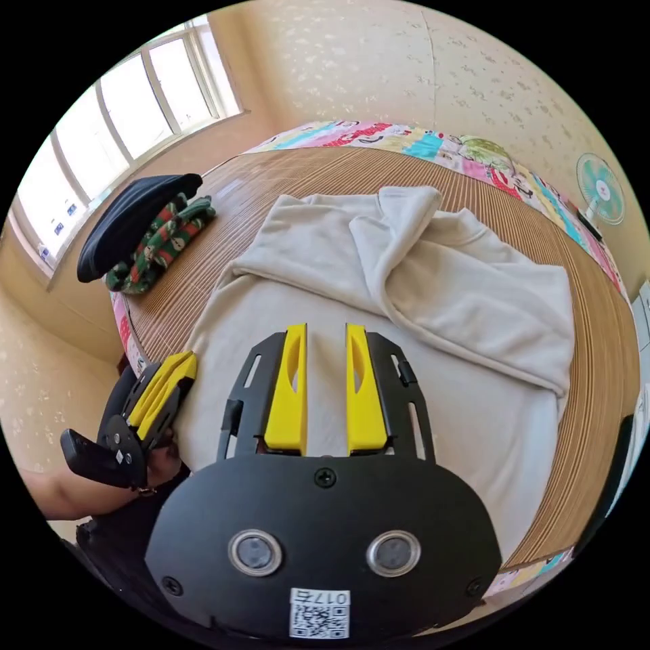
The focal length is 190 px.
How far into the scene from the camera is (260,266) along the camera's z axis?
8.70 inches

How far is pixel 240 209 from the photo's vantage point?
14.28 inches

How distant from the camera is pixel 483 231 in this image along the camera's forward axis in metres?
0.197

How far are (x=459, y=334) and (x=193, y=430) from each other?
290 mm

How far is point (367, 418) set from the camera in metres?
0.068

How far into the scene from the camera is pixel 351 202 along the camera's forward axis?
260 mm

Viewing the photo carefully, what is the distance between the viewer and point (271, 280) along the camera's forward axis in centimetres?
23.1

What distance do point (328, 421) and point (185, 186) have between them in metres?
0.612

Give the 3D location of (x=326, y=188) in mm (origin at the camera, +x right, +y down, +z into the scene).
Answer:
(1, -305, 343)

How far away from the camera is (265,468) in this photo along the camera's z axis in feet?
0.150

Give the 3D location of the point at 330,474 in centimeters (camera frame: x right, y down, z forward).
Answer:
(0.1, 4.1, 4.6)

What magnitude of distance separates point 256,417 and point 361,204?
0.305m

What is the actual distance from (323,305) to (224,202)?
47.3 centimetres

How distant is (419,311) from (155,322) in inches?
15.53

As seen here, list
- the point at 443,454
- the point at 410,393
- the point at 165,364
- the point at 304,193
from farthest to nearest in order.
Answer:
the point at 304,193 → the point at 165,364 → the point at 443,454 → the point at 410,393

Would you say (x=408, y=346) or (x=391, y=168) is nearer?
(x=408, y=346)

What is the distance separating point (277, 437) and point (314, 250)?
0.212m

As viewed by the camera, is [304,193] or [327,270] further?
[304,193]

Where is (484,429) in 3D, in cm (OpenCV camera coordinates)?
(14.1, 8.7, 12.1)

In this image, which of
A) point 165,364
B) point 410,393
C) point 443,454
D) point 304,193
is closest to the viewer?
point 410,393

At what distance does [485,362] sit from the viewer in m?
0.140

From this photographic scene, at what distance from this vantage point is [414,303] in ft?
0.583
